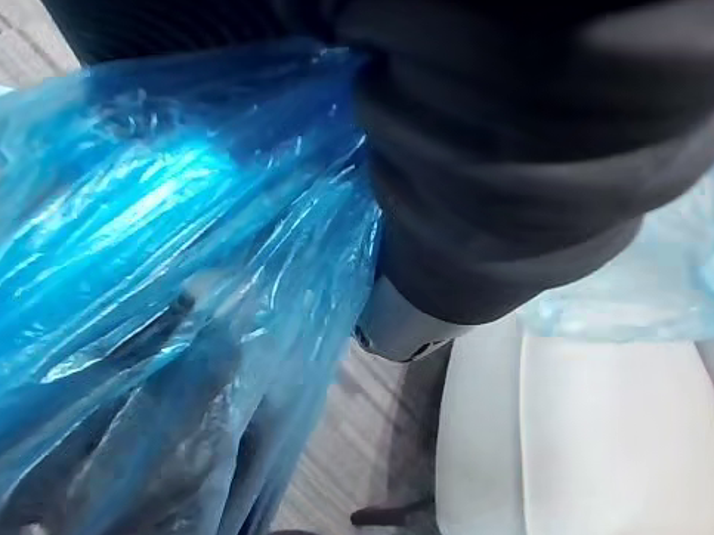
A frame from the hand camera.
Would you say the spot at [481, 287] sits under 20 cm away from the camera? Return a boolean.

True

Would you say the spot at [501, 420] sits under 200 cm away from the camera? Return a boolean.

True

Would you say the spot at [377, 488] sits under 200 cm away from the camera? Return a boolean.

True

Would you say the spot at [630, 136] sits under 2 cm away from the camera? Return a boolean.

False

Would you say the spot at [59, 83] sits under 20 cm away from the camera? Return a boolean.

True

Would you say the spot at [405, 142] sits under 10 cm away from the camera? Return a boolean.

True

